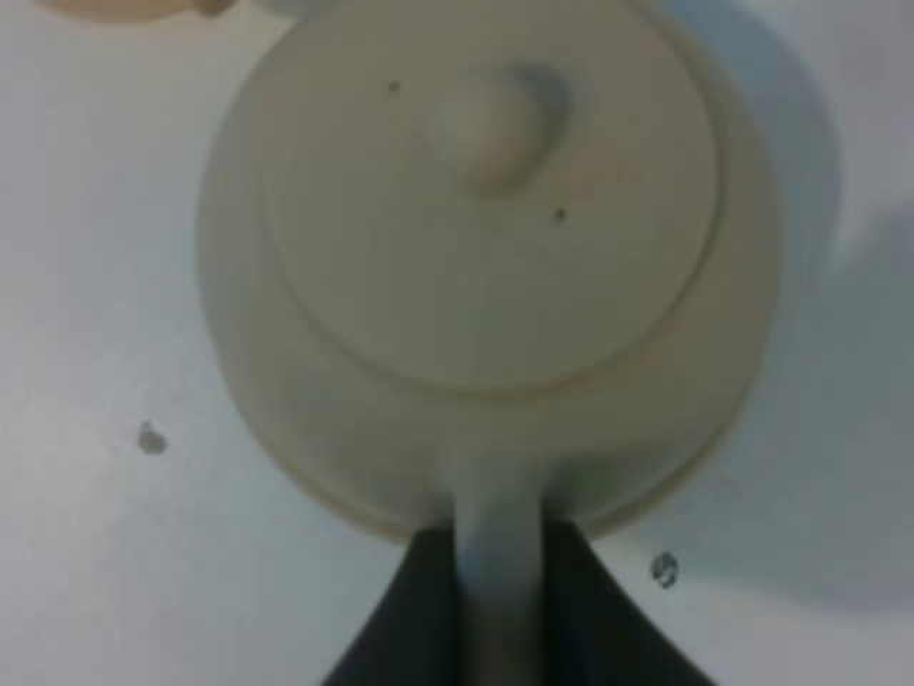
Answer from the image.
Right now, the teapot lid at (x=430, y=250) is 55 millimetres from the gripper tips.
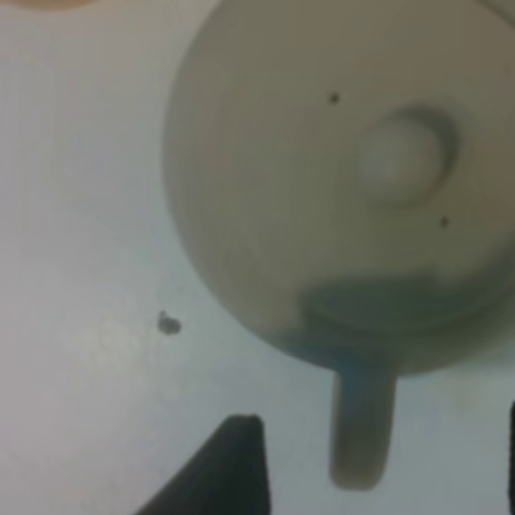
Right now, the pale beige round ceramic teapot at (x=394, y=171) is 76 millimetres from the gripper tips.
